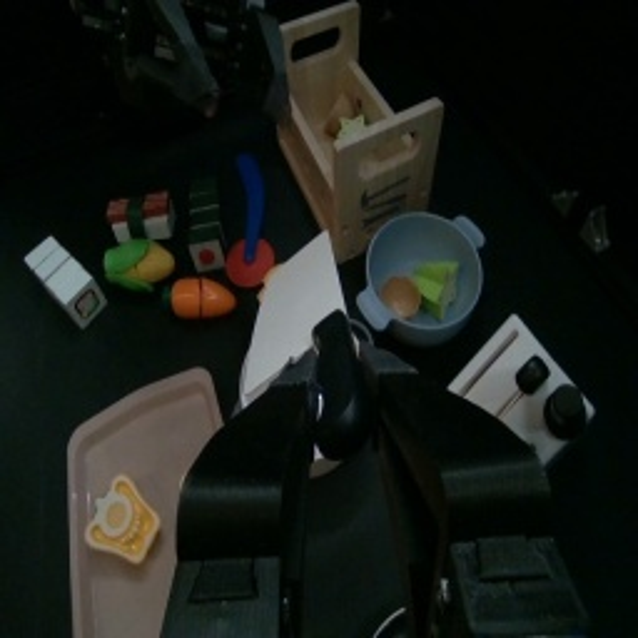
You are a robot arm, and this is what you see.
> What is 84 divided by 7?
84 divided by 7 is 12.
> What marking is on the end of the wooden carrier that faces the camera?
dark printed lettering
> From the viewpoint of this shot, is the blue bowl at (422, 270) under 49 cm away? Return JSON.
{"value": true}
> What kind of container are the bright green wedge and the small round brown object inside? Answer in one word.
bowl
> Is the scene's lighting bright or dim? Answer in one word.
dim
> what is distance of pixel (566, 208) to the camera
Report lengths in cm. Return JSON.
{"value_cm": 44.8}
